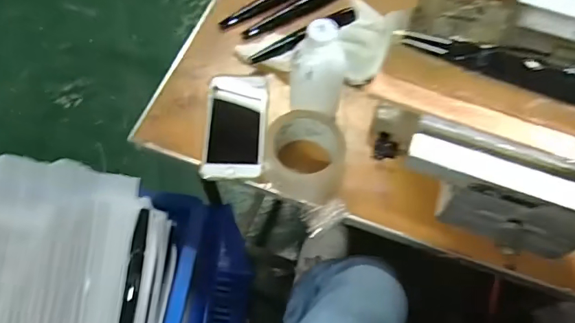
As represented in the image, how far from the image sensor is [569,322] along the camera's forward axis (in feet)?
3.697

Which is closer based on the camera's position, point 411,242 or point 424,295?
point 411,242

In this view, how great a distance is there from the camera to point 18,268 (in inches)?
16.48

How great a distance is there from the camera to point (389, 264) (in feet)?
3.248

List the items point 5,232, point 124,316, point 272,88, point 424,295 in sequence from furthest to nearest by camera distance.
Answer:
point 424,295 → point 272,88 → point 124,316 → point 5,232

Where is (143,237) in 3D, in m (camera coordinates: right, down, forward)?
(-0.182, 0.096, 0.543)

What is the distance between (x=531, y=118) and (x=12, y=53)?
1665 mm

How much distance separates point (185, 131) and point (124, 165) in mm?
778

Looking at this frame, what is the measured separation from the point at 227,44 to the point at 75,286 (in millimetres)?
394

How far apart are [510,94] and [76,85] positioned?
1.415 metres

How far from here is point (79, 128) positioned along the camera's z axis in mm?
1394

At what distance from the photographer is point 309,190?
0.542 meters

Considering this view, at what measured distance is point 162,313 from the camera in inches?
21.94

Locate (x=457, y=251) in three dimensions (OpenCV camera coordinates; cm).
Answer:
(19.7, 10.6, 51.6)

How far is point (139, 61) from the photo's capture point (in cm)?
145.1

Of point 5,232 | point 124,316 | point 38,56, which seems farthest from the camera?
point 38,56

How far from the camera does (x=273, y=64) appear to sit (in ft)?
2.128

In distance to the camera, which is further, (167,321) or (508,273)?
(167,321)

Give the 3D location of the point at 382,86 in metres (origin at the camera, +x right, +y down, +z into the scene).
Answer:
(0.071, -0.056, 0.348)

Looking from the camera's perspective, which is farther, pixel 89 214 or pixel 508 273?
pixel 508 273

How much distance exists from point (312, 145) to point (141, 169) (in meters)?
0.824

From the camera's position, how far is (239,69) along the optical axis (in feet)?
2.118

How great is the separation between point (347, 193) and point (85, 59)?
1.237 meters
